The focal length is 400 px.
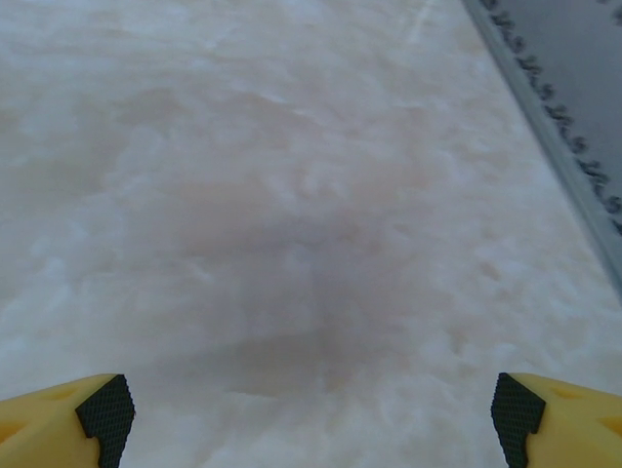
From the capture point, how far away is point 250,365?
0.181m

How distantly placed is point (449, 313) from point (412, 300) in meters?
0.021

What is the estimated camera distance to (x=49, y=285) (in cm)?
17.9

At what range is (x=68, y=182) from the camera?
7.94 inches

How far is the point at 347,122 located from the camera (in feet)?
0.846

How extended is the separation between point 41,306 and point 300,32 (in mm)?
234

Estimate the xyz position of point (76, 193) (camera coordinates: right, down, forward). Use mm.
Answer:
(-117, -20, 200)

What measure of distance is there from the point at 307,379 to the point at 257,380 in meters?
0.023

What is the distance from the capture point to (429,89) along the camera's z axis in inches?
11.33

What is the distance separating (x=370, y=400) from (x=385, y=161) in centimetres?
13.9

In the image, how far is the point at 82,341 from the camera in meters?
0.172

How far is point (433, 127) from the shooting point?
0.893 ft

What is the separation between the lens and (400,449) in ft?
0.587

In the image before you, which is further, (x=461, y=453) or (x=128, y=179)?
(x=128, y=179)

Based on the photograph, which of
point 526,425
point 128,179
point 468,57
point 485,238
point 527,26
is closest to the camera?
point 526,425

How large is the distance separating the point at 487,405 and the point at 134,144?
0.228m

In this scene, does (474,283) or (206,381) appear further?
(474,283)

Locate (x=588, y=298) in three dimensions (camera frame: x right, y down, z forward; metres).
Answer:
(0.166, 0.038, 0.237)

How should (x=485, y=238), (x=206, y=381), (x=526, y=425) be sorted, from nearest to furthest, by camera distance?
(x=526, y=425), (x=206, y=381), (x=485, y=238)

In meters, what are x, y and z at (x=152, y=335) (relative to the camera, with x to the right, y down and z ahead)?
(-0.071, 0.045, 0.179)

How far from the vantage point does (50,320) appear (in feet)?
0.566

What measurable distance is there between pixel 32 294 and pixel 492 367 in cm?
22.3
